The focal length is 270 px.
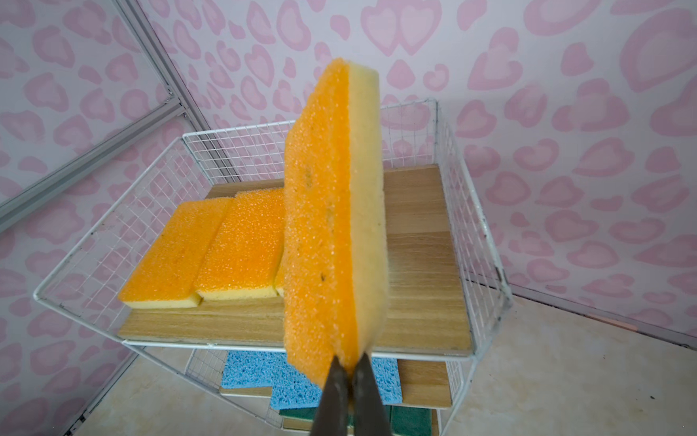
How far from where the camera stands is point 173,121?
0.72 metres

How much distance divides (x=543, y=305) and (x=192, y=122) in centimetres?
96.4

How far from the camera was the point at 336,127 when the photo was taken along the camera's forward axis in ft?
0.32

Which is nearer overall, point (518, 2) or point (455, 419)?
point (518, 2)

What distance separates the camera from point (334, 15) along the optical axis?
1.398 feet

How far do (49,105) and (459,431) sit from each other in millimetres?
963

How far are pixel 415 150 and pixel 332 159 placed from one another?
0.46 m

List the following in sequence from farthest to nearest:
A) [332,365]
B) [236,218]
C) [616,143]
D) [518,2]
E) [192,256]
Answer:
1. [616,143]
2. [518,2]
3. [236,218]
4. [192,256]
5. [332,365]

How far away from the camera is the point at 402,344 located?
0.18 metres

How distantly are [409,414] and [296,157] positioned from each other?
50.3 cm

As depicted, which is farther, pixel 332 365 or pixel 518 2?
pixel 518 2

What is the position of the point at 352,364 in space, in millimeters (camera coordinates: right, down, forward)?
(1, 44, 85)

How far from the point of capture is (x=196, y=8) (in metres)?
0.53

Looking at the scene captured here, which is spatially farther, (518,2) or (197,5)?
(197,5)

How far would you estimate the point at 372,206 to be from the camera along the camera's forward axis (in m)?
0.09

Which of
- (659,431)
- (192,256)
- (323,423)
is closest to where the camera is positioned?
(323,423)

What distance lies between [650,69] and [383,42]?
0.33 m

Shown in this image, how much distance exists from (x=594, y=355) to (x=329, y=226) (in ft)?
2.18

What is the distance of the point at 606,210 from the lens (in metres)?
0.43

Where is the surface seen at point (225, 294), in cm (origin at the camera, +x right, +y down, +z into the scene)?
(-10.5, 6.1, 22.7)

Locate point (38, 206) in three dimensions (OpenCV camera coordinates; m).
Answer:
(-0.596, -0.021, 0.510)

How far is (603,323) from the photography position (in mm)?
530

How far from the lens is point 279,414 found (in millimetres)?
534
